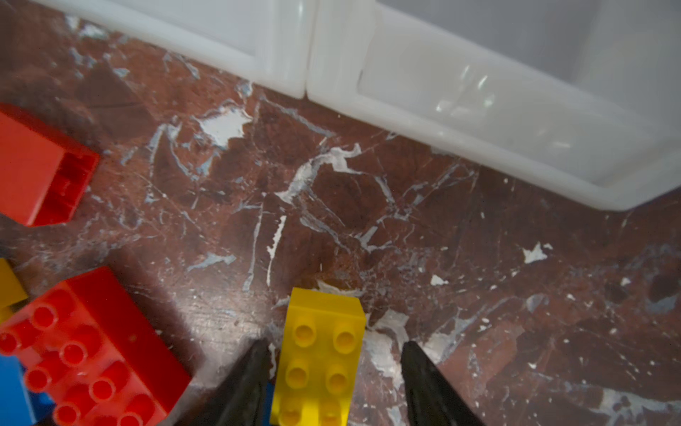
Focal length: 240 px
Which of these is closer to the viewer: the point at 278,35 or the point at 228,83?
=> The point at 278,35
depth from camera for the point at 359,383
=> About 119 millimetres
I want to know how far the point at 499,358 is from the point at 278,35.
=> About 162 millimetres
